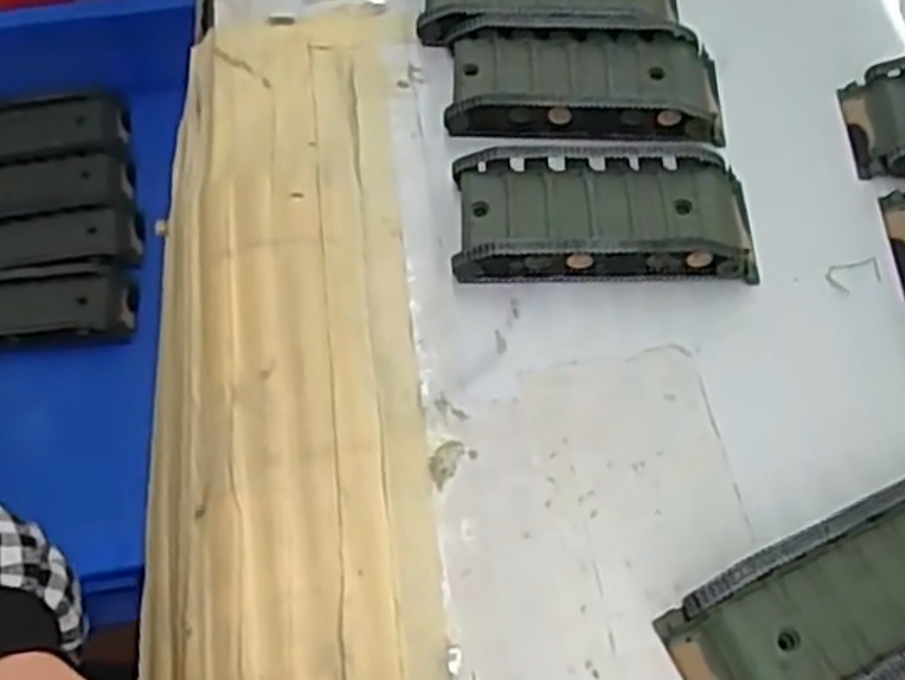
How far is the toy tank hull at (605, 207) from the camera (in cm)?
32.4
